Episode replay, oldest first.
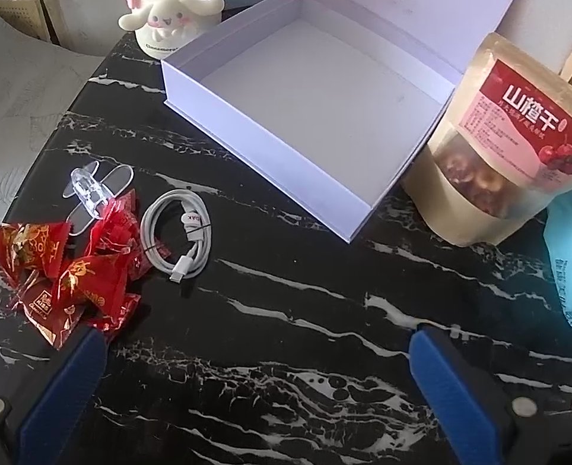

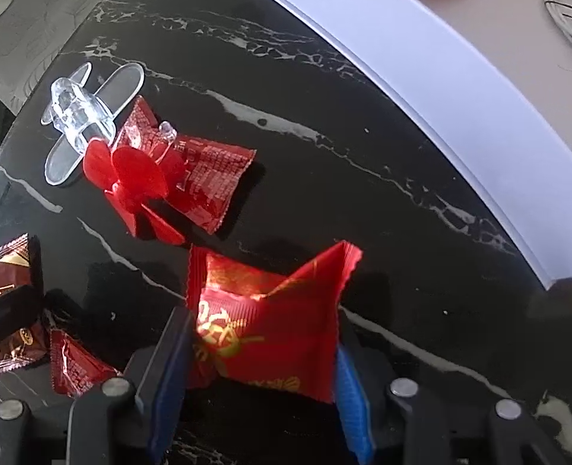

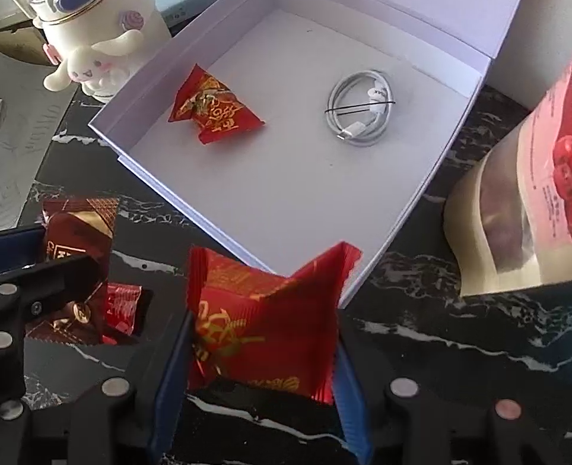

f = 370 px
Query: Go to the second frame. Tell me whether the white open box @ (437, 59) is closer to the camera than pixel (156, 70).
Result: yep
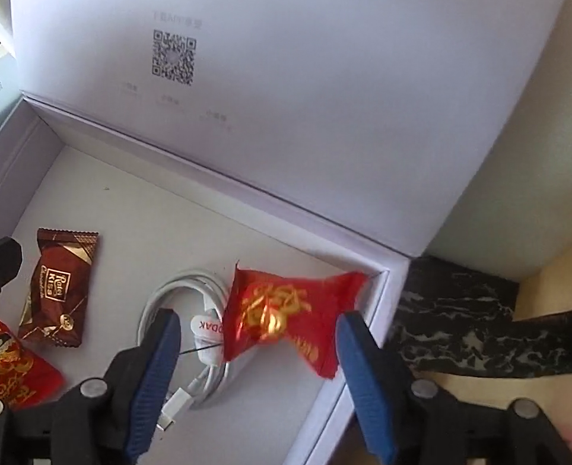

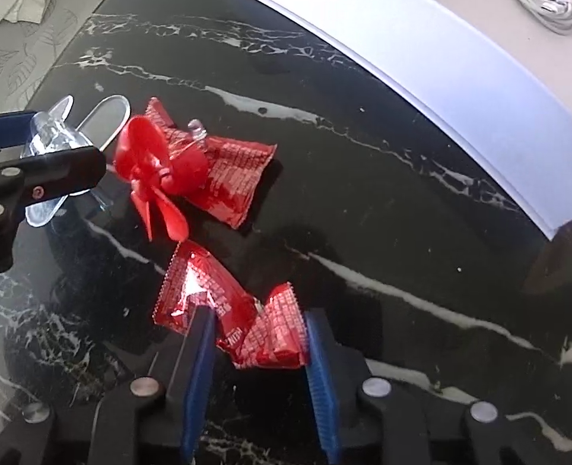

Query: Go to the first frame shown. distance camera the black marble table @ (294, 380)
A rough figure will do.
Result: 10 inches
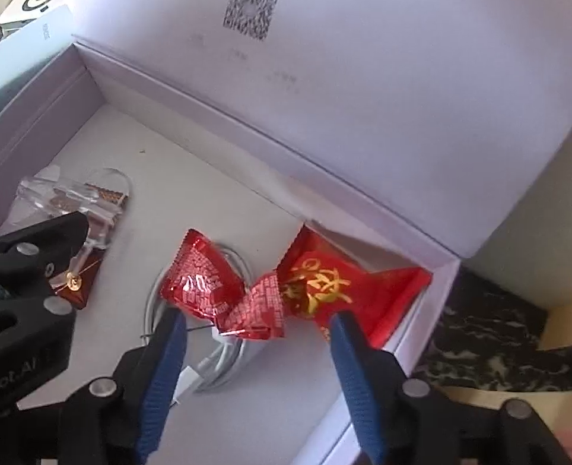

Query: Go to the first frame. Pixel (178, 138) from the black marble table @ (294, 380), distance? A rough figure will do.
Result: 9 inches
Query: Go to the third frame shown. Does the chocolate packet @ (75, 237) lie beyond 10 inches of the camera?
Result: nope
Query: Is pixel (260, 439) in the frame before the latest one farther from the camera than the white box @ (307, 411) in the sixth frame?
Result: nope
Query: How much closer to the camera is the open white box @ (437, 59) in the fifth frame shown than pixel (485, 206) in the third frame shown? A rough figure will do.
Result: 3 inches
